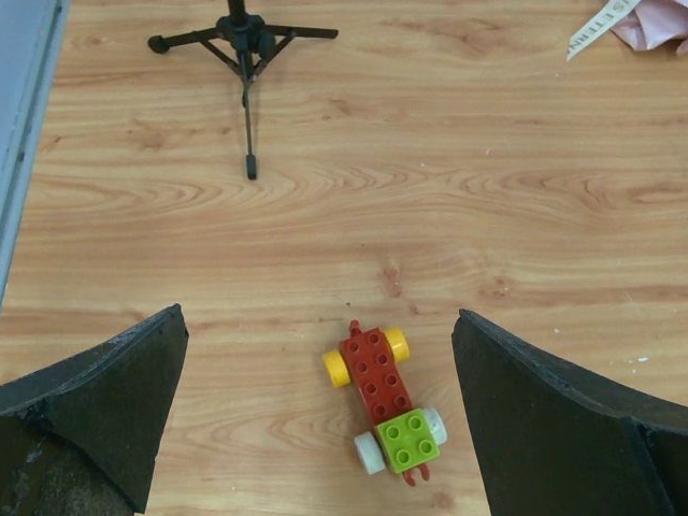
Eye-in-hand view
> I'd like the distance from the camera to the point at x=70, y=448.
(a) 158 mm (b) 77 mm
(b) 77 mm
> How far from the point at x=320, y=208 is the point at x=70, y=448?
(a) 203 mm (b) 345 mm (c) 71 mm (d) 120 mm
(b) 345 mm
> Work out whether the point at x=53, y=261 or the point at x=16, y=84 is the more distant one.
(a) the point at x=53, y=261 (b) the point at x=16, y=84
(b) the point at x=16, y=84
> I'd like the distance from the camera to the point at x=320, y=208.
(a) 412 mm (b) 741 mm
(a) 412 mm
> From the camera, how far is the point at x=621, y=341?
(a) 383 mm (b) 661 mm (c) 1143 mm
(a) 383 mm
